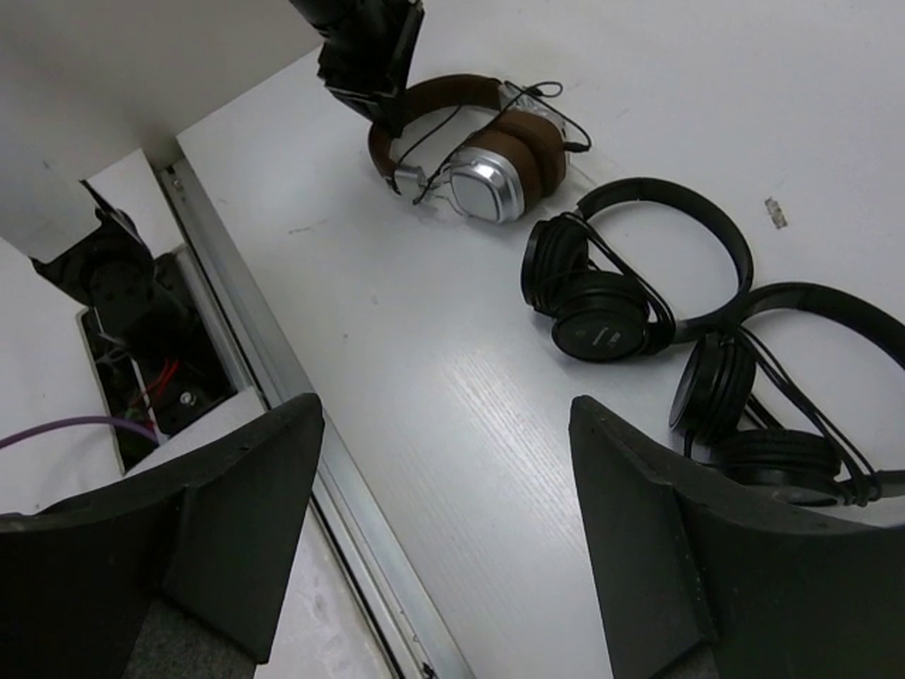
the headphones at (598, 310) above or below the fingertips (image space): above
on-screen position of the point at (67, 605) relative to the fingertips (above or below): below
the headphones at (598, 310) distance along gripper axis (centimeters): 16.7
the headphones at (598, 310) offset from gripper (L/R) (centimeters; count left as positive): -9.3
